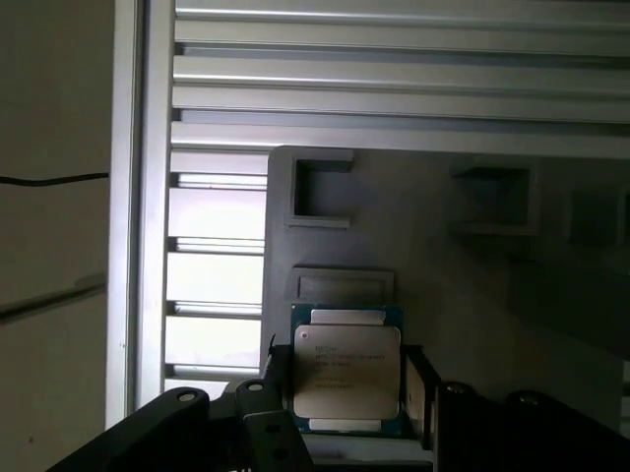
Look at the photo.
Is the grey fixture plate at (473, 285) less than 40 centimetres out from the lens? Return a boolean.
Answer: true
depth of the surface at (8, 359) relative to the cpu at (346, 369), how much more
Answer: around 93.0 centimetres
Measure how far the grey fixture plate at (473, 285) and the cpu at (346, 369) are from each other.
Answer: around 11.4 centimetres
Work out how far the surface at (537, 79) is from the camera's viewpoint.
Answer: around 23.2 centimetres
